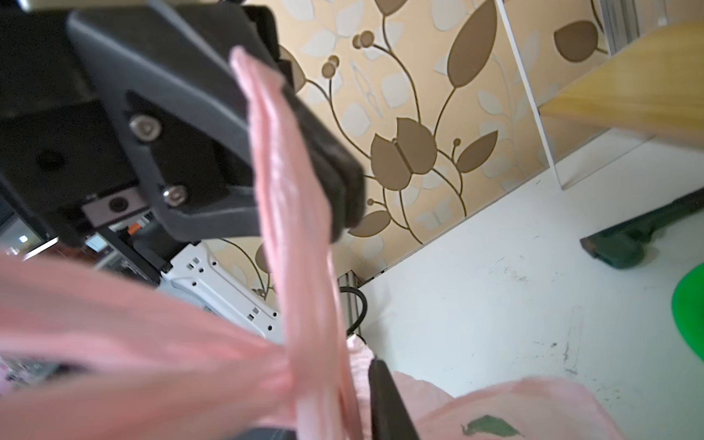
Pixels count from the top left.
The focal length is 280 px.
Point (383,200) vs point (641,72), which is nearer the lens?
Point (641,72).
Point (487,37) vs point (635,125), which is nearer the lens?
Point (635,125).
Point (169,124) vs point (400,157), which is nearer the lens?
Point (169,124).
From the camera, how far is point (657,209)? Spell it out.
Three hundred eighty millimetres.
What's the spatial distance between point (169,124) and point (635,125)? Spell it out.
Four hundred forty-three millimetres.
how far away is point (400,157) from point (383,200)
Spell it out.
One hundred two millimetres.
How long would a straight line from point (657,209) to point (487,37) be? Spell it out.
Four hundred millimetres.
